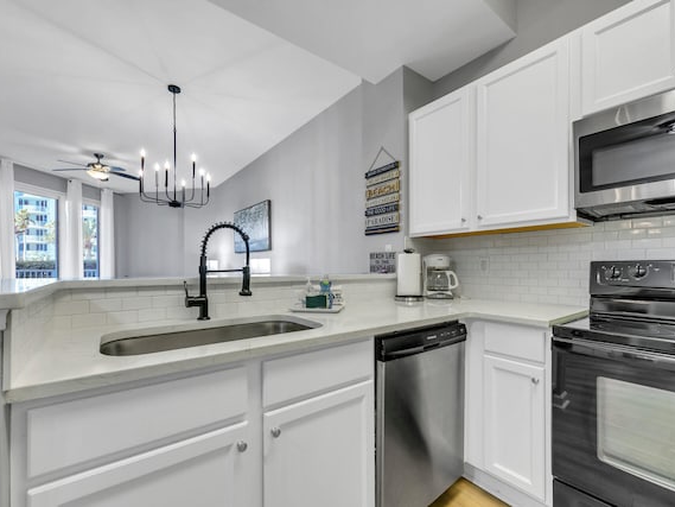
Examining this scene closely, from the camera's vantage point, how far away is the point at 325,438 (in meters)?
1.05

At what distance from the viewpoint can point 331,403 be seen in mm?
1057

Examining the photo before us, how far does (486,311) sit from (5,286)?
1.72m

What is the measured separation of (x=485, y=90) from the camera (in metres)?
1.79

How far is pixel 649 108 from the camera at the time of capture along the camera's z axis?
1.21 m

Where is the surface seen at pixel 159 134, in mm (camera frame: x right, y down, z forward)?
(-2221, -1475, 3797)

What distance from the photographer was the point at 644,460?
1.05 metres

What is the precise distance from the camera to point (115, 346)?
3.51ft

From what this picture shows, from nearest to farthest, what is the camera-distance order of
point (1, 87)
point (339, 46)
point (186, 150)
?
point (339, 46)
point (1, 87)
point (186, 150)

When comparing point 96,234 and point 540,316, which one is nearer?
point 540,316

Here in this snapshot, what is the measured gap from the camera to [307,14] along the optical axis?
176 cm

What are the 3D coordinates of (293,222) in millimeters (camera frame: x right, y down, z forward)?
(-546, -377, 3788)

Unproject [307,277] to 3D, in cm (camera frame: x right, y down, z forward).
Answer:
(-17, 13, 170)

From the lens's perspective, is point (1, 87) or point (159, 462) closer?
point (159, 462)

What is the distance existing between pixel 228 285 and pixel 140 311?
1.18 ft

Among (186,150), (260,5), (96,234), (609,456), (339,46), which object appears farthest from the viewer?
(96,234)

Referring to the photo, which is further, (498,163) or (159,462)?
(498,163)

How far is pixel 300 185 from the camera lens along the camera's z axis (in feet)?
12.0

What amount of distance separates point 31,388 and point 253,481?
614 millimetres

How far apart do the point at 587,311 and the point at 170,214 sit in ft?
24.0

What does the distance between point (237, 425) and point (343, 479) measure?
50 cm

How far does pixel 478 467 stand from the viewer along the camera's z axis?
59.4 inches

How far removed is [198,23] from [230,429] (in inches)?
94.5
